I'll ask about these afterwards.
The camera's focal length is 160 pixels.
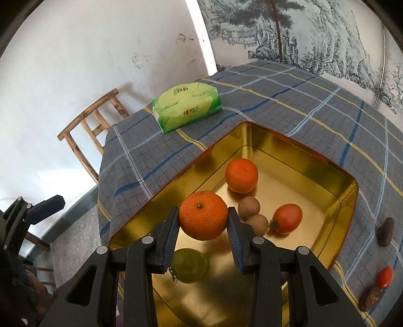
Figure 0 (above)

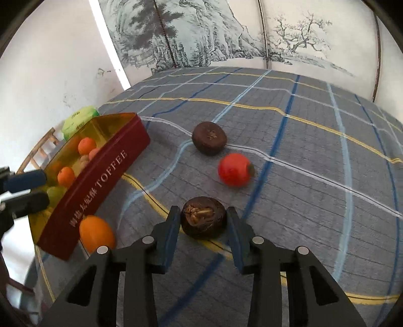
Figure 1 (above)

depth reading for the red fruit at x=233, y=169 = 5 in
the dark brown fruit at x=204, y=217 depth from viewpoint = 4 in
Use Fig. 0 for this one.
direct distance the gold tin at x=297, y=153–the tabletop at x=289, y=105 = 7 in
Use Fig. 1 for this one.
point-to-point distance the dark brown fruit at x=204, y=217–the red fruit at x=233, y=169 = 2 in
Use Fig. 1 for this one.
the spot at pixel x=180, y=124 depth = 10 in
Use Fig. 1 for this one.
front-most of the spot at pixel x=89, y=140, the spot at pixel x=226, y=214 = The spot at pixel x=226, y=214
